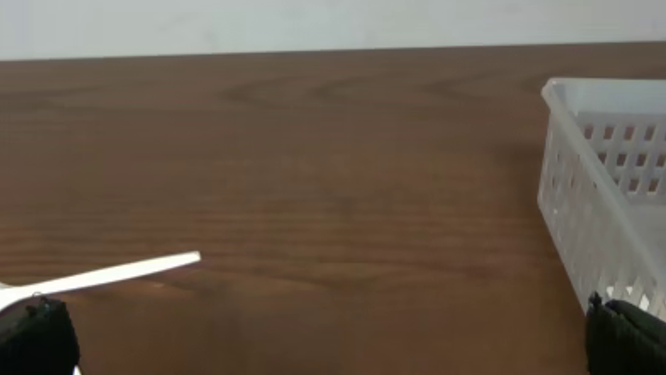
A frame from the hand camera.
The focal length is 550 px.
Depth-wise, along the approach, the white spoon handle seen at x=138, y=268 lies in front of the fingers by 19.1 cm.
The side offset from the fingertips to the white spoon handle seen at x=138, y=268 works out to 11.3 cm to the left.
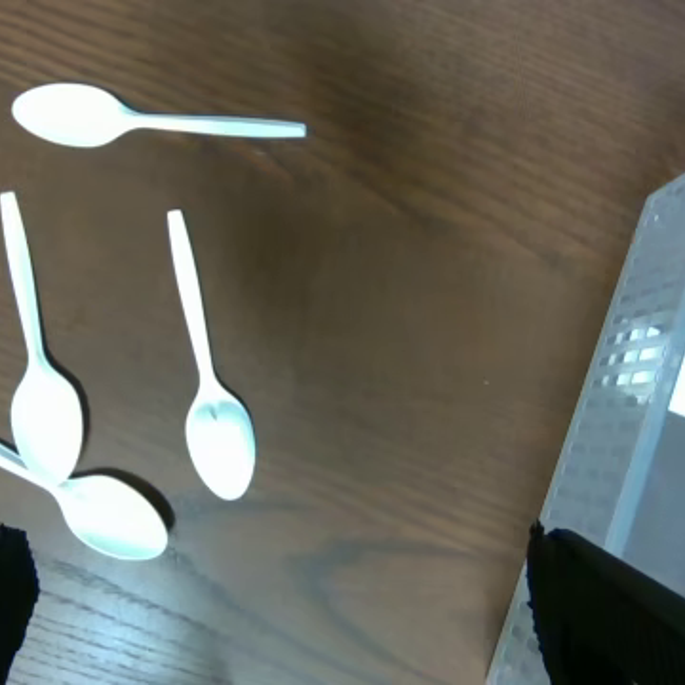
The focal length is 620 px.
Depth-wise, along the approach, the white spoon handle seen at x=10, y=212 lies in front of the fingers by 28.2 cm.
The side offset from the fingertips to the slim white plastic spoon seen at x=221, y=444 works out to 3.1 cm to the left.
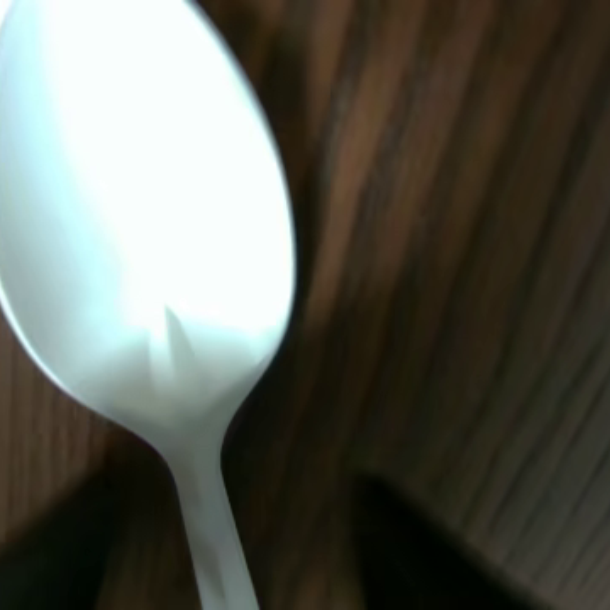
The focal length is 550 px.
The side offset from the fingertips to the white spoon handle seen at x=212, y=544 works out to 0.2 cm to the left.
